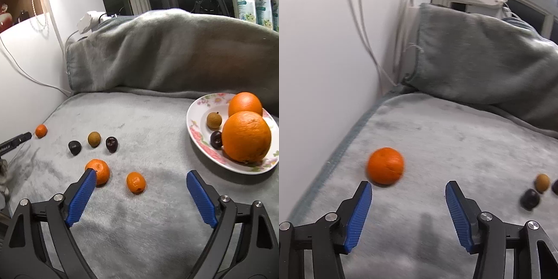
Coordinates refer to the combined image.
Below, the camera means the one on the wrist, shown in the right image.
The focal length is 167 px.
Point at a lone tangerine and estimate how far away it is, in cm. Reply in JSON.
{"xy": [386, 165], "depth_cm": 16.3}
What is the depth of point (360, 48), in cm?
19.5
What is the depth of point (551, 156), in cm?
24.5
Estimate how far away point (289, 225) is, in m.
0.06
